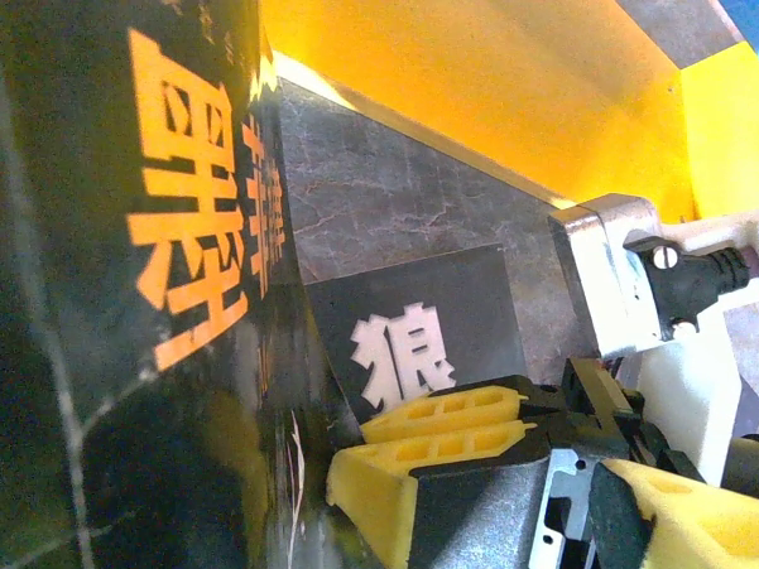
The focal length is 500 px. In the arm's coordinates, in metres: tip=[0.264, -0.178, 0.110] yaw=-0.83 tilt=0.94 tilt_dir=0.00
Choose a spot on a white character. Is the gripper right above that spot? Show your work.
White character: at (427, 337)
Spot straight below the gripper: (227, 455)
Offset right in the picture ~ 0.084 m
Offset up in the picture ~ 0.043 m
Picture right, in the arm's axes = (cos(yaw), sin(yaw)) = (cos(-0.83), sin(-0.83)) = (0.675, -0.738)
Picture up, in the arm's axes = (-sin(yaw), cos(yaw)) = (0.738, 0.675)
Move = offset right * picture right + offset up * picture up = 0.084 * (0.675, -0.738) + 0.043 * (0.738, 0.675) = (0.088, -0.033) m
New position = tip + move = (0.264, -0.178) + (0.088, -0.033) = (0.352, -0.211) m
Length of the move = sqrt(0.088**2 + (-0.033)**2) = 0.094 m
Lined up (within 0.02 m)? 0.094 >= 0.02, so no
